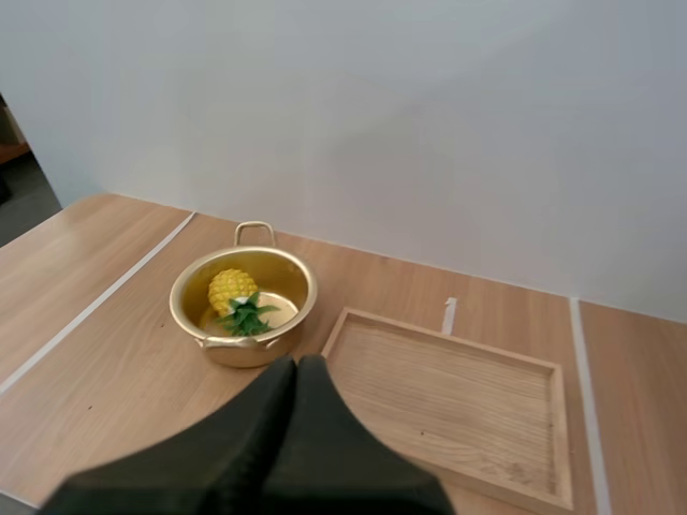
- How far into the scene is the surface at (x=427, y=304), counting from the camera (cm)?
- 58.9cm
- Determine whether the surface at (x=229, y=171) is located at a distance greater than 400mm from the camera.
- yes
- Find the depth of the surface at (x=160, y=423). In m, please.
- 0.466m
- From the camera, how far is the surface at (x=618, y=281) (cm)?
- 54.0cm
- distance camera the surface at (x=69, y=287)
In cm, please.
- 61.8cm
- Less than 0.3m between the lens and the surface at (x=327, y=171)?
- no
